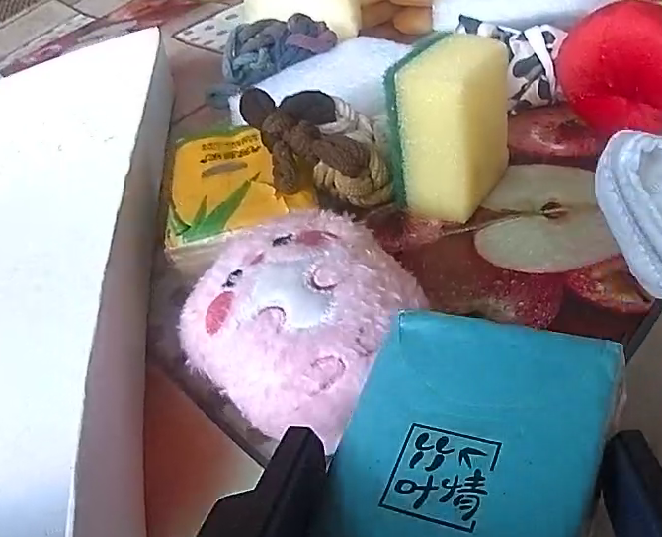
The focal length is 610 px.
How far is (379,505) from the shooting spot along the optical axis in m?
0.100

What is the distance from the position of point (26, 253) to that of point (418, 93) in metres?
0.186

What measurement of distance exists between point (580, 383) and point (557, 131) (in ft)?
0.586

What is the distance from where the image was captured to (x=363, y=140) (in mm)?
219

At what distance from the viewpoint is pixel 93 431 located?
0.137 metres

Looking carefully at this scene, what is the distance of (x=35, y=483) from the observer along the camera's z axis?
0.168 m

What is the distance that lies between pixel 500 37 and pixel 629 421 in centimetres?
18.2

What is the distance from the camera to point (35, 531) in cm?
15.6

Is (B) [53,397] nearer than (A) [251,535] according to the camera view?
No

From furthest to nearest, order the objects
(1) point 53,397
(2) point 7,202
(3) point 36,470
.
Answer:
(2) point 7,202 > (1) point 53,397 > (3) point 36,470

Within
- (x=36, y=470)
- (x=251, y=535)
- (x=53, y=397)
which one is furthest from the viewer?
(x=53, y=397)

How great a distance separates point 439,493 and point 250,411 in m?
0.062

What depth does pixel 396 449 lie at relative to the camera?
107 mm

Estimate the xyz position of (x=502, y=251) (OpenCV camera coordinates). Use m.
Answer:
(0.059, -0.006, 0.205)

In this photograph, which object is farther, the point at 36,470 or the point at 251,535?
the point at 36,470

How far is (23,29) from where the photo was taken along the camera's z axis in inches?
21.57

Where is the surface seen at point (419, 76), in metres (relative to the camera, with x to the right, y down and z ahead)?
(0.026, -0.061, 0.186)

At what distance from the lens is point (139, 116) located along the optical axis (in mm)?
241

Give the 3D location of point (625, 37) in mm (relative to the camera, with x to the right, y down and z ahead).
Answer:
(104, -87, 193)

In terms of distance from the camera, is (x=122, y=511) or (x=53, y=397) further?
(x=53, y=397)

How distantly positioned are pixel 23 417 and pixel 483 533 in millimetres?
163

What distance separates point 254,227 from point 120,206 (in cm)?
5.4

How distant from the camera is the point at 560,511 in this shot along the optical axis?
0.295ft
